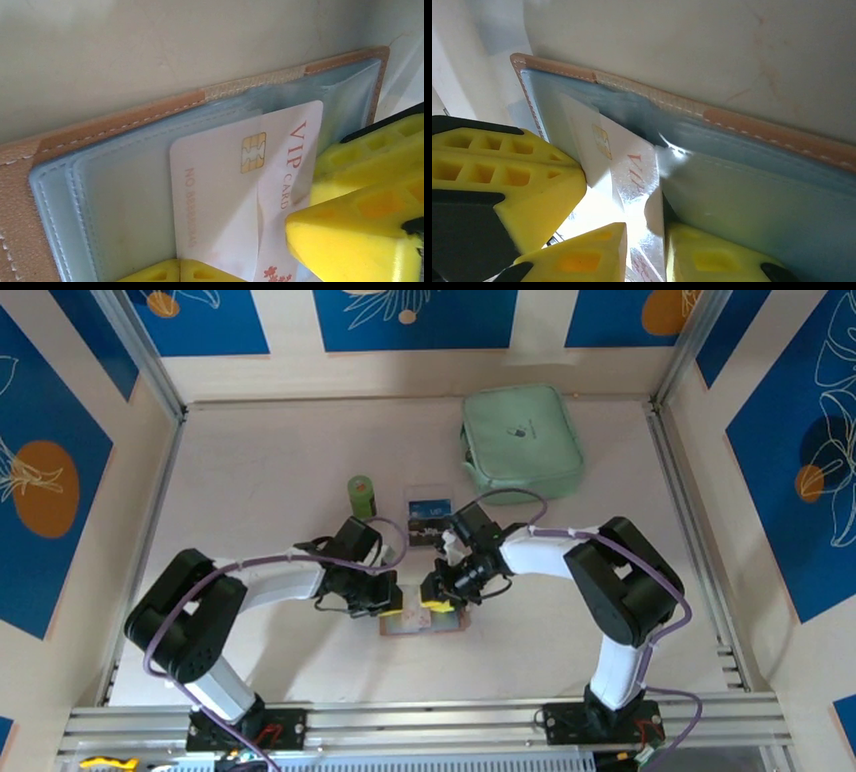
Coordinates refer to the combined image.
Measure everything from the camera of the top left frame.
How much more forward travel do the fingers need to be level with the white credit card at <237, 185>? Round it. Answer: 1 cm
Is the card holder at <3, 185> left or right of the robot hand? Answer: left
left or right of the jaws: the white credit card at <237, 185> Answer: right
